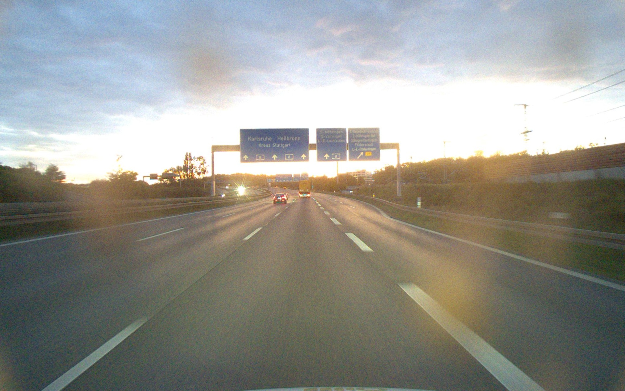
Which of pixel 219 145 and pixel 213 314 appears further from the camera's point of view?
pixel 219 145

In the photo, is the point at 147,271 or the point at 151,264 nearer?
the point at 147,271

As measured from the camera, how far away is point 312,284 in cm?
916

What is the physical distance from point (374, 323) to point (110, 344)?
3.01m

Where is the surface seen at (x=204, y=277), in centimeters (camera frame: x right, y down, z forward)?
(-213, 153, 991)

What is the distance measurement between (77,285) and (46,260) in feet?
14.4

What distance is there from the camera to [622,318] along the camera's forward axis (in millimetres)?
6620

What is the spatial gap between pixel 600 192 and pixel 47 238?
28.0 meters

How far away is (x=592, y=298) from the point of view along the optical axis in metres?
7.93

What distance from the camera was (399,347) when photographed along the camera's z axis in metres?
5.39

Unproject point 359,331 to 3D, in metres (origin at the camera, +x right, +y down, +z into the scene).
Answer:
(0.49, 1.52, 6.07)

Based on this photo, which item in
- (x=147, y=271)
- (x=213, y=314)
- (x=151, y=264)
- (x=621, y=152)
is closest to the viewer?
(x=213, y=314)

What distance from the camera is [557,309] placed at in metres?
7.16

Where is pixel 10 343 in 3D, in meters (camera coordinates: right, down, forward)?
(-3.23, 1.52, 5.52)

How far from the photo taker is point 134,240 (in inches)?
705

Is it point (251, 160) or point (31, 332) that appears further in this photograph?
point (251, 160)

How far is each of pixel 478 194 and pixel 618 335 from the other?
47.1m

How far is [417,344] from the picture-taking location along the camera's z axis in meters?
5.52

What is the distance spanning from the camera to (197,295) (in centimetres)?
809

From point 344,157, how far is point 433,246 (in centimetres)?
5325

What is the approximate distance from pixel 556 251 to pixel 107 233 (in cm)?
1701

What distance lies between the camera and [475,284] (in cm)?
908

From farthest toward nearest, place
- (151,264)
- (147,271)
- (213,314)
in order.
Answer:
(151,264)
(147,271)
(213,314)
